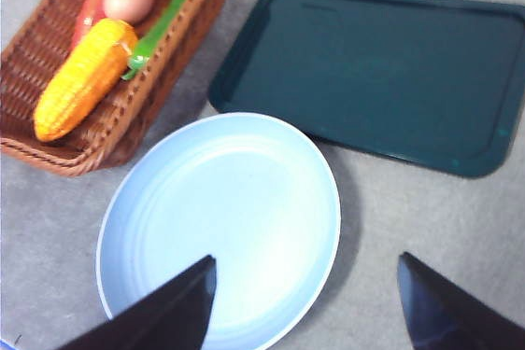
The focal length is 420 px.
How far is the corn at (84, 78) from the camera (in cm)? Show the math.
True size: about 13.6 cm
Opposite edges: (39, 139), (127, 23)
Apparent size = sqrt((127 - 39)^2 + (139 - 23)^2) = 146 px
Depth = focal length * true size / apparent size = 420 * 13.6 / 146 = 39.1 cm
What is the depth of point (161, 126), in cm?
41.3
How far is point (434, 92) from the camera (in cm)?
34.2
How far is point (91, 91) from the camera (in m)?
0.397
